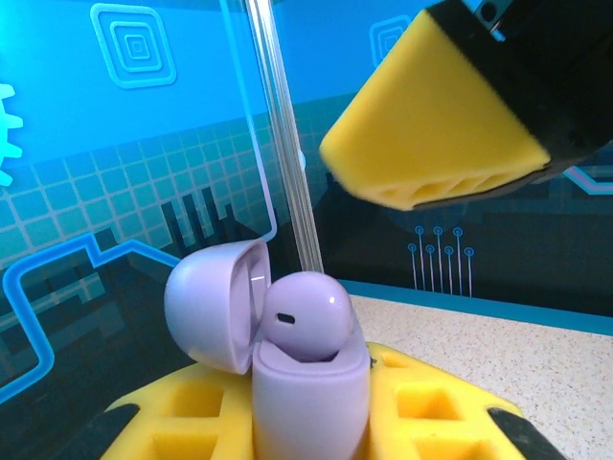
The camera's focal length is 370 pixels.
Pick the nearer of the point at <239, 86> and the open lavender charging case located at <311, 402>.
Answer: The open lavender charging case located at <311, 402>
If I drew a straight line from the open lavender charging case located at <311, 402> to the point at <207, 71>, how long would it be?
Answer: 71.1 centimetres
What's the as-the-crow-flies distance from the point at <266, 13> to the point at <239, 86>?
Answer: 15.3 centimetres
